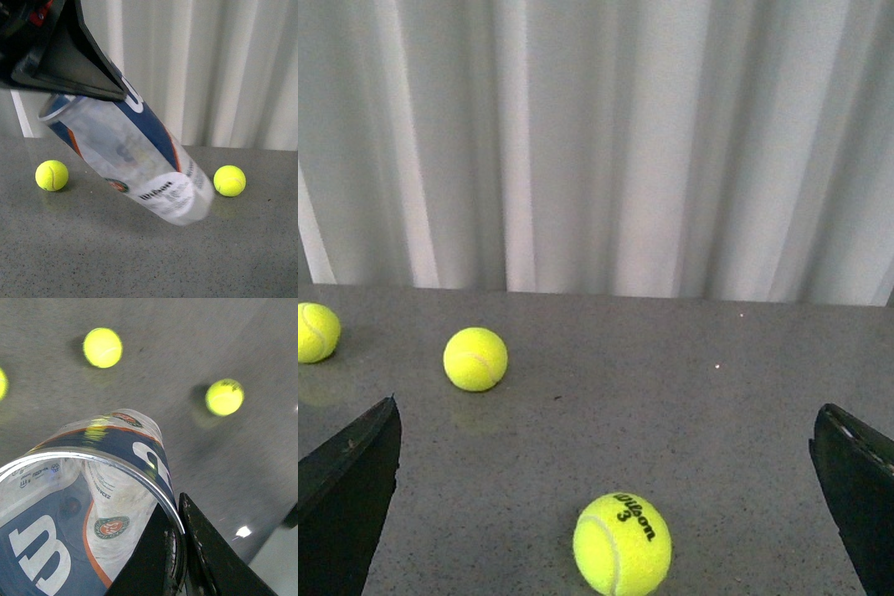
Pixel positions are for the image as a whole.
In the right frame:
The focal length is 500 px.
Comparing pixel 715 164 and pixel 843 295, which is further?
pixel 843 295

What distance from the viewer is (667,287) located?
2.424ft

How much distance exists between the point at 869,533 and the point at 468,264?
681 millimetres

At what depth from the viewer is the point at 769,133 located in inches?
25.13

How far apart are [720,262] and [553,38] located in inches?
15.14

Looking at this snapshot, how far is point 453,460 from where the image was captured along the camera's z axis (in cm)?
44.0

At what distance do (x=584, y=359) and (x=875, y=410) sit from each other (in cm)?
31.7

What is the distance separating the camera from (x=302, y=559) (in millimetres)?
66

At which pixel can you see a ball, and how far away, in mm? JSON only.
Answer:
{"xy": [619, 544], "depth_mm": 313}

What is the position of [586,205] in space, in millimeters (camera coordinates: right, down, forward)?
(-14, -128, 687)

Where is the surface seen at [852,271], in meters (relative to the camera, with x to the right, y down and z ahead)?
(0.366, -0.038, 0.736)

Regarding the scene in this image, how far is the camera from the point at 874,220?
27.27 inches

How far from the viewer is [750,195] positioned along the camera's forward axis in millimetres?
684

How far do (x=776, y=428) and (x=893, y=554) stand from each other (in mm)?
454

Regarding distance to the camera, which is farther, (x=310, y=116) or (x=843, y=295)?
(x=843, y=295)

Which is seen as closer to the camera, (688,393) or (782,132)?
(688,393)

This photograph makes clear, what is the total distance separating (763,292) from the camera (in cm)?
74.3

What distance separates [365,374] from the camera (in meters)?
0.536
